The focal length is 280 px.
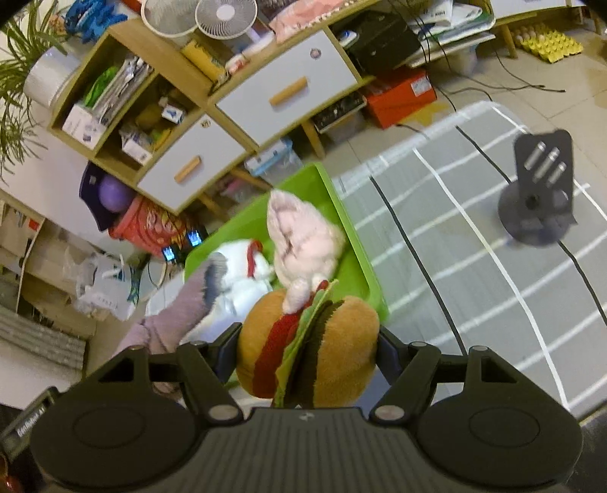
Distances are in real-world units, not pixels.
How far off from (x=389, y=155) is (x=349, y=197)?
0.083m

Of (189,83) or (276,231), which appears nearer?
(276,231)

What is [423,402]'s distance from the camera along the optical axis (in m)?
0.060

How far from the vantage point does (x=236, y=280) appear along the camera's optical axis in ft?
1.131

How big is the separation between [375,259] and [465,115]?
0.805ft

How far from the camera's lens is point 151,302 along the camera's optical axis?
22.08 inches

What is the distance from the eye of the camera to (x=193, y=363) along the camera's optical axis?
0.251 ft

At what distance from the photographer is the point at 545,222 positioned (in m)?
0.205

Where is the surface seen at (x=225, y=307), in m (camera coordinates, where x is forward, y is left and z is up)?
(0.303, 0.089, -0.049)

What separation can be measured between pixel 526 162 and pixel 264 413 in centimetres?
23.4

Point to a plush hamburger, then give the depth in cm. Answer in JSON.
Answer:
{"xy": [309, 347], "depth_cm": 10.1}

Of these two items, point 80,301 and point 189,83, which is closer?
point 189,83

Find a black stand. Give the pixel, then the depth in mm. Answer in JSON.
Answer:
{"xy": [539, 197], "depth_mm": 169}

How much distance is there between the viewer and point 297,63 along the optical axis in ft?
2.038

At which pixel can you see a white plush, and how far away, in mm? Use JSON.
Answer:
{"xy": [244, 273], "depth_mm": 353}

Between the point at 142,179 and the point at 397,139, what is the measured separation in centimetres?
84.2

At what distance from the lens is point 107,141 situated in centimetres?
73.4

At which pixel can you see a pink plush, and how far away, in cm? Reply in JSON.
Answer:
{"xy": [301, 238], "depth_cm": 29.3}

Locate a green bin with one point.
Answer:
(351, 242)

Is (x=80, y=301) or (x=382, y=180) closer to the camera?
(x=382, y=180)

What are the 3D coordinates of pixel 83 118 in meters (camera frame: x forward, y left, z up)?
(0.569, 0.674, 0.440)

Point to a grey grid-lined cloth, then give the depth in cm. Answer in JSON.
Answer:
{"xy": [474, 265], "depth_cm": 23.9}

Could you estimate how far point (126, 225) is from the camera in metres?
0.978
